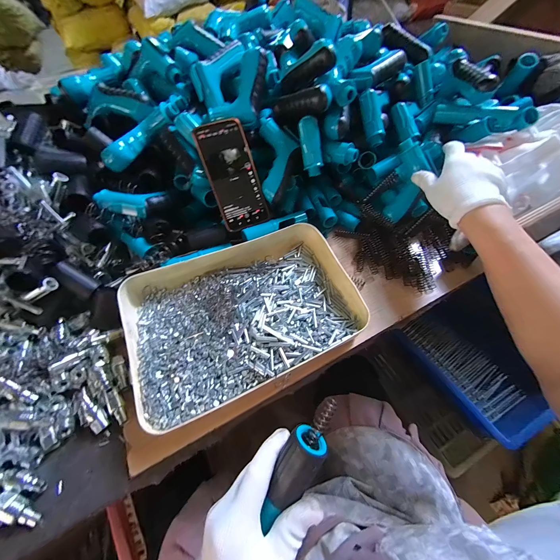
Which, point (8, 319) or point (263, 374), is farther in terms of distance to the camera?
point (8, 319)

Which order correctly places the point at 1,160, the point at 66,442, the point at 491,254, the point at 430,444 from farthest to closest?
the point at 430,444
the point at 1,160
the point at 66,442
the point at 491,254

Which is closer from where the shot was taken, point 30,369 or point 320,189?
point 30,369

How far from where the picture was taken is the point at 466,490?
2.382 feet

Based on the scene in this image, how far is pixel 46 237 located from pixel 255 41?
1.653 ft

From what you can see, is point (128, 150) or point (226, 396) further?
point (128, 150)

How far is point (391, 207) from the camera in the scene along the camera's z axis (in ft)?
1.504

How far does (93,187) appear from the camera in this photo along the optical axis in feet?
1.360

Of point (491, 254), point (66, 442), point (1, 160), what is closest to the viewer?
point (491, 254)

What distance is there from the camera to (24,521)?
0.290m

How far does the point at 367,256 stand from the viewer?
45.4cm

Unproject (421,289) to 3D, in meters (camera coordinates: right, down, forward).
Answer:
(0.237, 0.016, 0.425)

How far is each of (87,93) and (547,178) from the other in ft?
2.539

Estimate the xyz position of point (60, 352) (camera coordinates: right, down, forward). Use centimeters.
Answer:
(-31.9, 10.5, 36.9)

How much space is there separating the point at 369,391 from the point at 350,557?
31.9 centimetres

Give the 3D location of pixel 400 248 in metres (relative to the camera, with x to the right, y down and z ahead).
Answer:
(0.216, -0.057, 0.455)

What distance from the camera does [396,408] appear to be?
0.627 metres

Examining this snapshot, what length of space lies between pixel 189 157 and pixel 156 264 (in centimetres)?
18.2

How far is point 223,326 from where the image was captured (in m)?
0.366

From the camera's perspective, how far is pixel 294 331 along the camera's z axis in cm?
35.9

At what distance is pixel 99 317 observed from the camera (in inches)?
15.34

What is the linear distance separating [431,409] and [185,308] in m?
0.616

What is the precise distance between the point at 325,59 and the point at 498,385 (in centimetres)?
74.6
